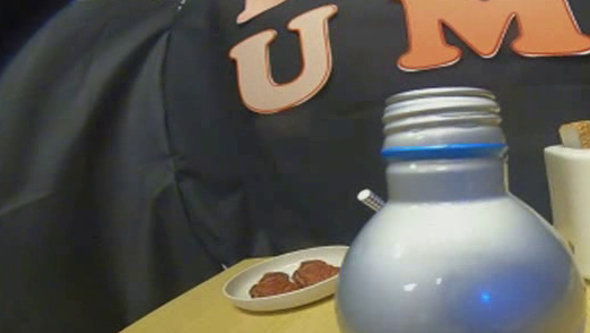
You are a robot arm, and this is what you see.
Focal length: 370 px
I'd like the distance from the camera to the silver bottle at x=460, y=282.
~6.7 centimeters

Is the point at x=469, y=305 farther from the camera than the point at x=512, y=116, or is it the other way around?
The point at x=512, y=116

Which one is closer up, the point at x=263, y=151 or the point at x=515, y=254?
The point at x=515, y=254

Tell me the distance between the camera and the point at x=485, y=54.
~60.2 centimeters

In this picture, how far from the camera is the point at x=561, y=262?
~6.7 centimeters

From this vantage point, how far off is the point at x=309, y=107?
~82.9 centimeters

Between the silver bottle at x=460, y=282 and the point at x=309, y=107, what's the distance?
~78.3 centimeters

